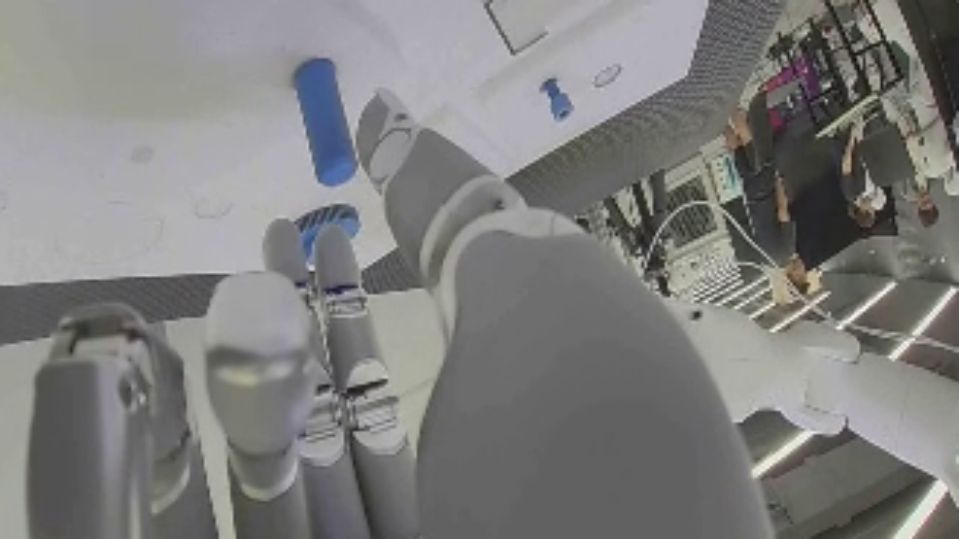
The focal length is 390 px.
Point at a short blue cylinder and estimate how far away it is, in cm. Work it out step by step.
Location: (319, 97)
Edge pixels: (311, 59), (340, 184)
Apparent span = sqrt((340 - 311)^2 + (184 - 59)^2) = 128 px
True span ≈ 4.4 cm
Depth = focal length * true span / apparent span = 390 * 4.4 / 128 = 13.4 cm
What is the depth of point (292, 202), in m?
0.250
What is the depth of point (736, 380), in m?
0.365
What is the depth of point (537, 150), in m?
0.331
